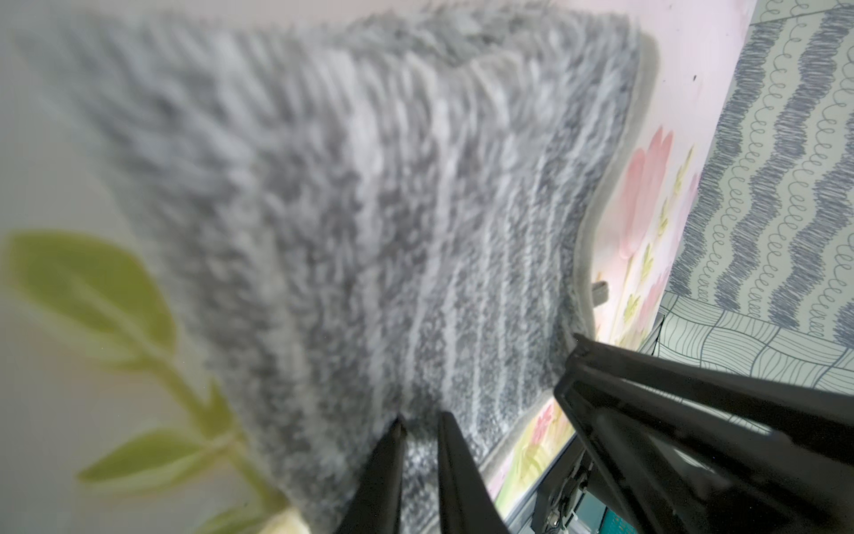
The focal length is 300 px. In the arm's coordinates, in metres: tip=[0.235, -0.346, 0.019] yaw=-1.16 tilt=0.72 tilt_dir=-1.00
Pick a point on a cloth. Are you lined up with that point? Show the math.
Cloth: at (431, 293)
Where the gripper would land if lowered straight down: (423, 430)
Gap right in the picture ≈ 0.003 m
Gap up in the picture ≈ 0.044 m
Picture right, in the arm's axes = (cos(yaw), sin(yaw)) = (cos(-1.16), sin(-1.16)) = (0.399, -0.917)
Picture up, in the arm's axes = (-sin(yaw), cos(yaw)) = (0.917, 0.399)
Move = gap right × picture right + gap up × picture up = 0.003 × (0.399, -0.917) + 0.044 × (0.917, 0.399) = (0.042, 0.015) m
Goal = tip + move = (0.235, -0.346) + (0.042, 0.015) = (0.277, -0.331) m
Distance to move = √(0.042² + 0.015²) = 0.045 m
Lined up (within 0.02 m)? 0.045 ≥ 0.02, so no
